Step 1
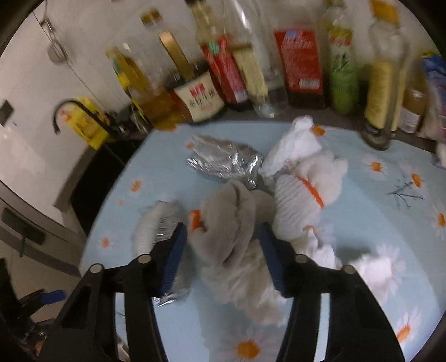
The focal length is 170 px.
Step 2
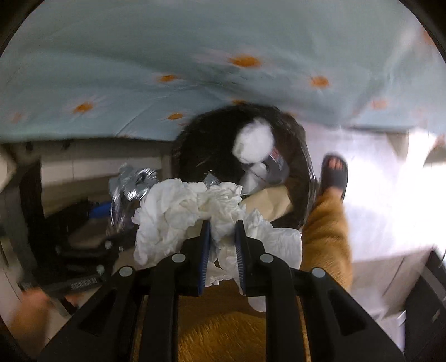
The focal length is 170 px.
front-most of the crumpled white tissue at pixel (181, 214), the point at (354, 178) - The crumpled white tissue at pixel (181, 214)
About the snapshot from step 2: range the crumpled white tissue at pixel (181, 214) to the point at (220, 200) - 0.031 m
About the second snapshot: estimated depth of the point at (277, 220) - 0.271 m
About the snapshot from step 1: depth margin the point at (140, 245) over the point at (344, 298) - 0.116 m
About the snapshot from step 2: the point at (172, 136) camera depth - 0.355 m
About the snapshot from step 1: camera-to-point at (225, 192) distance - 0.162 m
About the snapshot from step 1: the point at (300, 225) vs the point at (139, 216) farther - The point at (139, 216)
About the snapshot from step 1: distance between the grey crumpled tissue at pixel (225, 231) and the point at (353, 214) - 0.139 m
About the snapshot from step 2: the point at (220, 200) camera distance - 0.125 m
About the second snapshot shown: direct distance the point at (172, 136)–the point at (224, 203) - 0.283 m
